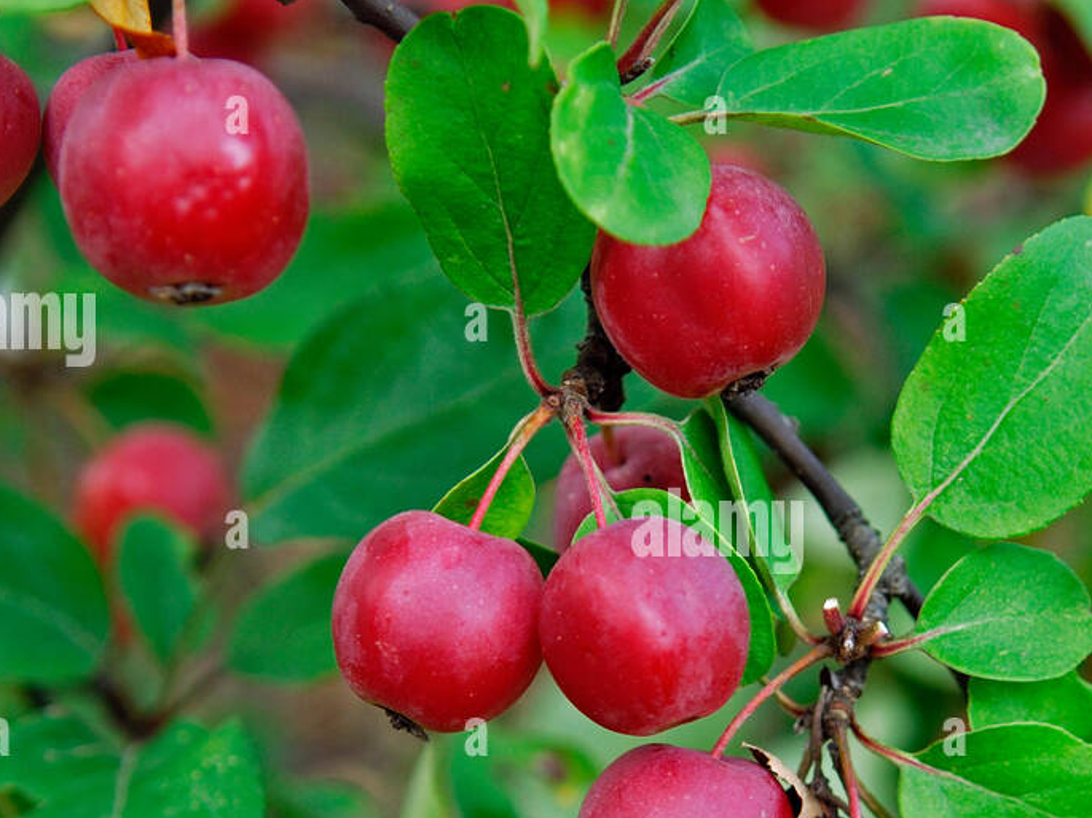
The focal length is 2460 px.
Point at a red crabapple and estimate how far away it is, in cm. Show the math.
Location: (185, 179)
Endpoints: (88, 90), (281, 270)
Span in the image = √((281 − 88)² + (270 − 90)²) = 264 px
Real span ≈ 2.3 cm
Distance = focal length × real span ÷ span in the image = 2460 × 2.3 ÷ 264 = 21.4 cm
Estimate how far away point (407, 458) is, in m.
0.309
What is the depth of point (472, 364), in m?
0.300
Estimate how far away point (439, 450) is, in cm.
30.5
